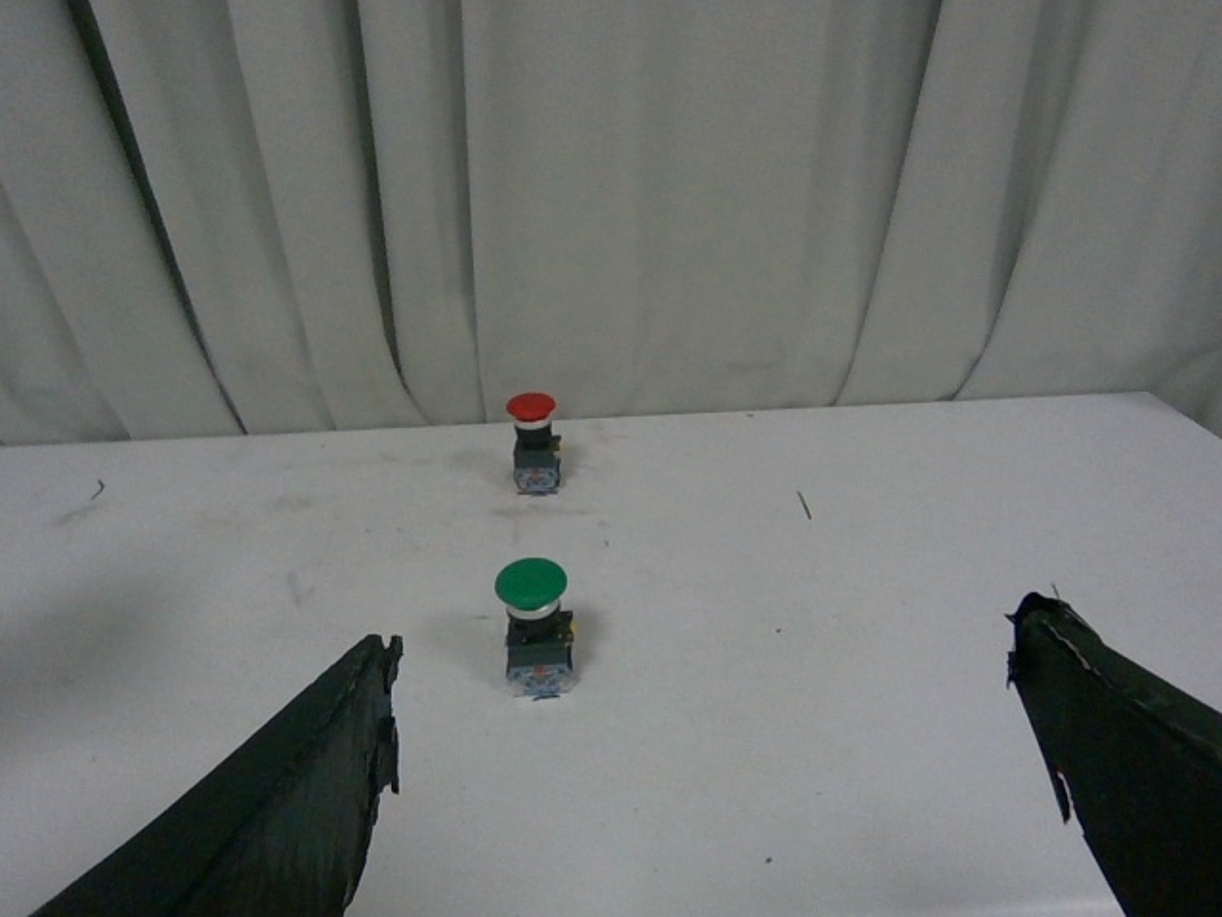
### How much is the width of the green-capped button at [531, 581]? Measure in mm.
About 38 mm

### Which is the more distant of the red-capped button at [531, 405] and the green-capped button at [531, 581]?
The red-capped button

